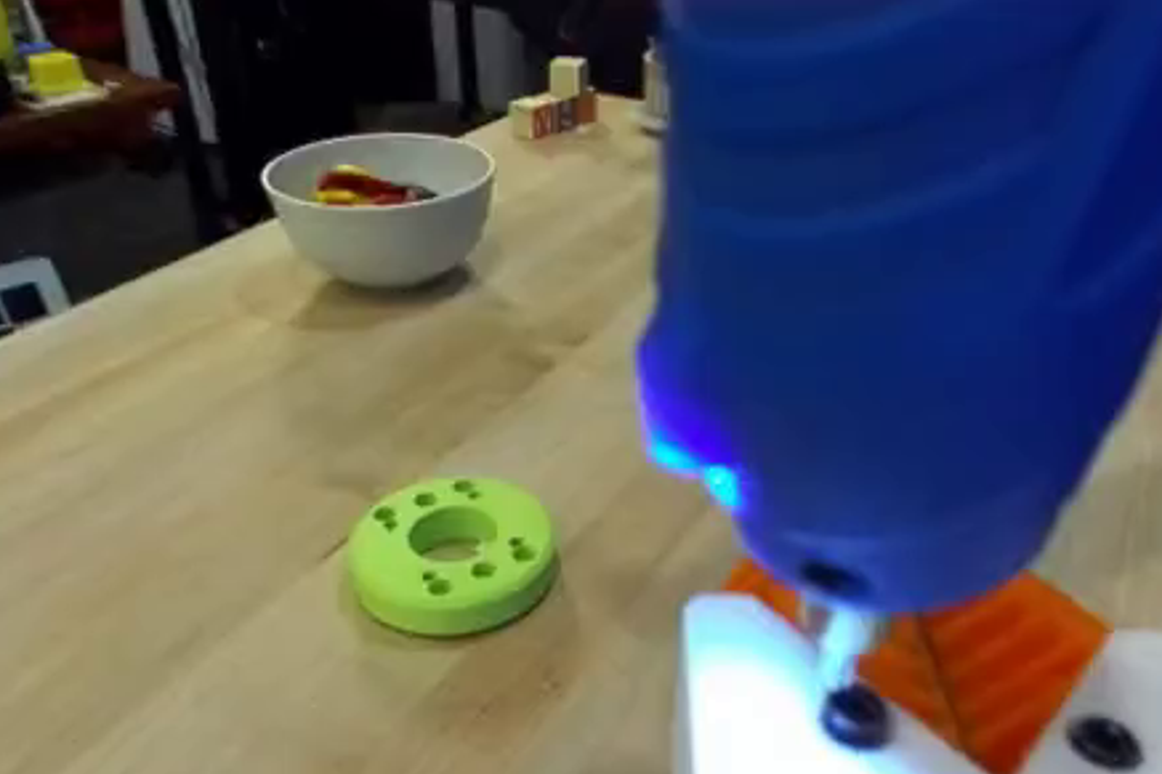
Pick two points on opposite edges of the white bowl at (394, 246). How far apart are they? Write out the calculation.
Real size ~ 13.2 cm
Edge pixels: (275, 210), (487, 210)
Size in pixels = 487 - 275 = 212 px
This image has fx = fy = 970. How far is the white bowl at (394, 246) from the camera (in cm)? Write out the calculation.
Distance from the camera = focal length * real size / size in pixels = 970 * 13.2 / 212 = 60.4 cm
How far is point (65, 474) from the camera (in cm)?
48.3
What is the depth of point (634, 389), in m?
0.56
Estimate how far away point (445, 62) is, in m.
2.37
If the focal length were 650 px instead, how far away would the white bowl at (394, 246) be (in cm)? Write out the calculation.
Distance from the camera = focal length * real size / size in pixels = 650 * 13.2 / 212 = 40.5 cm
